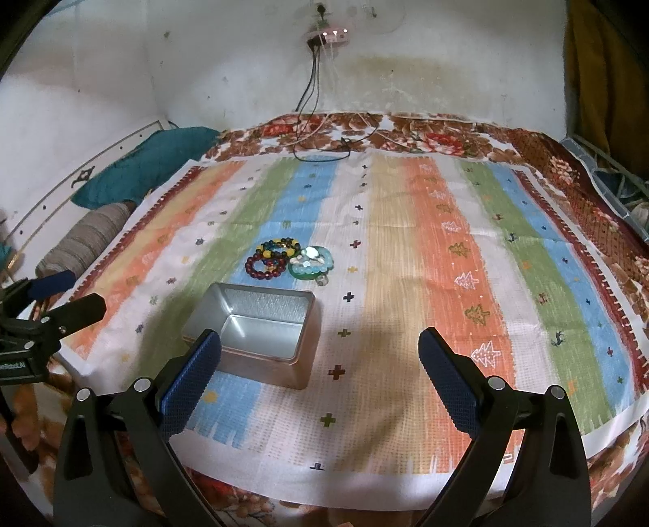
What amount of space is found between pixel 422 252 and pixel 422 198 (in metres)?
0.188

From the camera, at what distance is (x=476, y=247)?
0.396 m

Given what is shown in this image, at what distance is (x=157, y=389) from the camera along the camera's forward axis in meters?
0.062

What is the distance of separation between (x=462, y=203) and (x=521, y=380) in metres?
0.417

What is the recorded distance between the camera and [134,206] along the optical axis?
64.5 cm

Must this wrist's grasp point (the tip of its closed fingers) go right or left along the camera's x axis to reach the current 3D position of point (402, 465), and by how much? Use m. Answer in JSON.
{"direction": "right", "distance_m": 0.074}

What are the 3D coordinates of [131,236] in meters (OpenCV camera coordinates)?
(-0.554, -0.081, 0.558)

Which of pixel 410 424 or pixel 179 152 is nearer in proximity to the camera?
pixel 410 424

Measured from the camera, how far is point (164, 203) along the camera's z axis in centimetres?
67.8

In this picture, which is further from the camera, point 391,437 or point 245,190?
point 245,190

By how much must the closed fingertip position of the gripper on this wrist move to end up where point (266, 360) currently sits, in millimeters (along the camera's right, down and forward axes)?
(-56, 55, 93)

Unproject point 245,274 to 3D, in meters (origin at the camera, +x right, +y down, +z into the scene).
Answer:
(-0.133, 0.016, 0.410)

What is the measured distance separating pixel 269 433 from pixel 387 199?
0.491m

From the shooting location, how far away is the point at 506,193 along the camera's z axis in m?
0.531

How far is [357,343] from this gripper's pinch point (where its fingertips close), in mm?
178

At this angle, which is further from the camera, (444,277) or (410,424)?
(444,277)

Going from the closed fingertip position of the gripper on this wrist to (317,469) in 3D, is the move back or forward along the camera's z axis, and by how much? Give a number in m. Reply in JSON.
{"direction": "forward", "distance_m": 0.047}

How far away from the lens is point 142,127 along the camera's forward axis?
89.2cm

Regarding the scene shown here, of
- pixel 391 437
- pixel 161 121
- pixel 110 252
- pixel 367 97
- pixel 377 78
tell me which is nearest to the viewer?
pixel 391 437

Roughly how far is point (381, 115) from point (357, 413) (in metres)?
1.015

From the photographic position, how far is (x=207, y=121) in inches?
40.73

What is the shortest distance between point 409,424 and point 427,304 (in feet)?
0.558

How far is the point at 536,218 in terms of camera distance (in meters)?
0.447

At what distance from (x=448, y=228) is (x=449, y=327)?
0.224 metres

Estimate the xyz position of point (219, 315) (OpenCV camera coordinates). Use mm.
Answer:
(-143, 70, 317)

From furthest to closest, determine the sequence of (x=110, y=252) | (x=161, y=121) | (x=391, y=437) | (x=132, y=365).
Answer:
(x=161, y=121) → (x=110, y=252) → (x=132, y=365) → (x=391, y=437)

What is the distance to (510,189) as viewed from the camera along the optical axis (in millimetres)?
547
